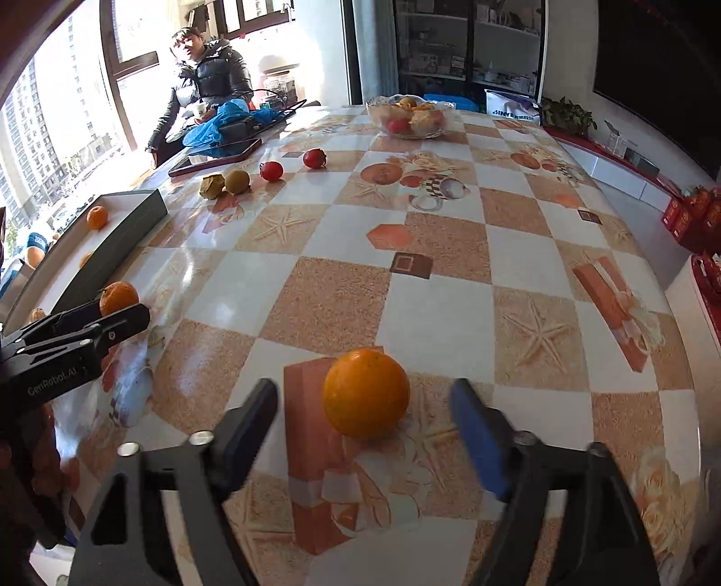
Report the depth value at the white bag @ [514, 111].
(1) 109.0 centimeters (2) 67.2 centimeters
(1) 109.0 centimeters

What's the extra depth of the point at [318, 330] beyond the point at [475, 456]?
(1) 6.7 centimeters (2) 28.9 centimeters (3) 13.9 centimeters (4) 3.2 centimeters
(1) 6.7 centimeters

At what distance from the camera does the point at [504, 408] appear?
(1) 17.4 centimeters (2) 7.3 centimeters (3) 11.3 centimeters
(3) 11.3 centimeters

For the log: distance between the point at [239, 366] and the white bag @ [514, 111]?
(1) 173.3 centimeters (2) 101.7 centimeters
(1) 173.3 centimeters

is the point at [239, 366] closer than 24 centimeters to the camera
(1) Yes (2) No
(1) Yes

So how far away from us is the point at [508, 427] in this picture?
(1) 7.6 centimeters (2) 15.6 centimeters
(1) 7.6 centimeters

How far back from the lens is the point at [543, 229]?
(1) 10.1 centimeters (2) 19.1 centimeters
(2) 19.1 centimeters

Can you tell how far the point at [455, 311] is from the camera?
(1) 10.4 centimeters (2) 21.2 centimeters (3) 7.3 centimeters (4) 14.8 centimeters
(4) 14.8 centimeters

